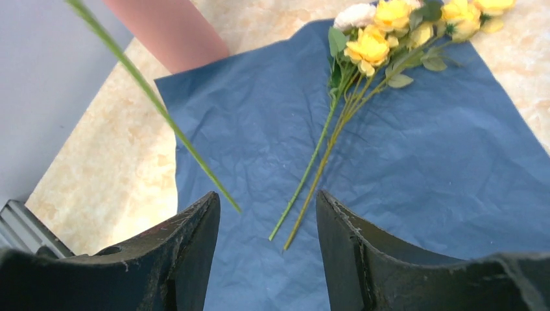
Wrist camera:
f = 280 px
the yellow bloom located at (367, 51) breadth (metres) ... 0.062
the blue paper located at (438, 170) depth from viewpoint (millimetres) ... 367
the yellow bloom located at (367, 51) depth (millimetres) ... 393
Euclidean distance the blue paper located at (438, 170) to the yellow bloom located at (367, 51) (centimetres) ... 18.8
